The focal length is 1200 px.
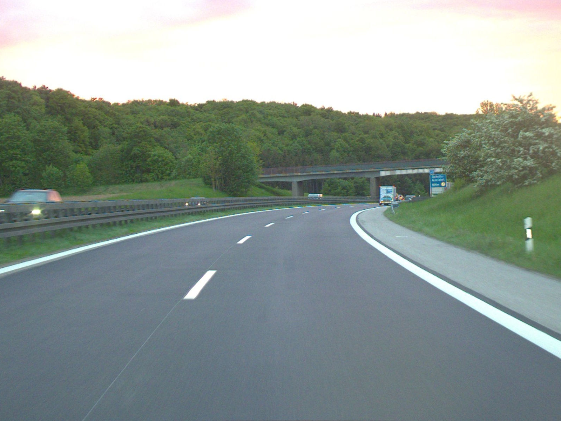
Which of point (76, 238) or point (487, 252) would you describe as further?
point (76, 238)

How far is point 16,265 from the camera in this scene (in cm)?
2301

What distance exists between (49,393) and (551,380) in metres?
3.95

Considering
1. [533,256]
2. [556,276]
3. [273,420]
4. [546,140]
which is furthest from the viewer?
[546,140]

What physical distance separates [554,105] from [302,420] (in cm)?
5090

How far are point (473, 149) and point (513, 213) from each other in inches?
908

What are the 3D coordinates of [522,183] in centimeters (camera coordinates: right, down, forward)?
(1194, -132, 5917)

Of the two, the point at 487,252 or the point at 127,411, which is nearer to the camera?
the point at 127,411

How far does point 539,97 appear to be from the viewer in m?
56.0

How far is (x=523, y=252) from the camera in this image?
25913 mm

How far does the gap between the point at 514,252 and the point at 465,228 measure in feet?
42.8

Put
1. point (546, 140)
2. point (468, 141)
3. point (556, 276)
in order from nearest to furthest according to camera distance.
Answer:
1. point (556, 276)
2. point (546, 140)
3. point (468, 141)

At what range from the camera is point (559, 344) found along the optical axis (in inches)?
467

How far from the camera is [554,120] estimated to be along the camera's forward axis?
57.3 meters

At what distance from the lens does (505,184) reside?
63.7 m

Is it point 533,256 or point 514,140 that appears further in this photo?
point 514,140

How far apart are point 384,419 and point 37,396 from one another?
259 centimetres

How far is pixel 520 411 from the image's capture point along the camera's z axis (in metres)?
8.28

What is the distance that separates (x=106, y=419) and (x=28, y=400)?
1008 mm

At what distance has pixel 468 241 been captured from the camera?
33508 mm

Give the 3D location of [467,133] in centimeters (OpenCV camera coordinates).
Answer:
(1066, -434, 6850)

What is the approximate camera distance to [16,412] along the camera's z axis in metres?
8.07

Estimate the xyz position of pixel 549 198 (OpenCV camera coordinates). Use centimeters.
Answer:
(1049, -45, 4667)
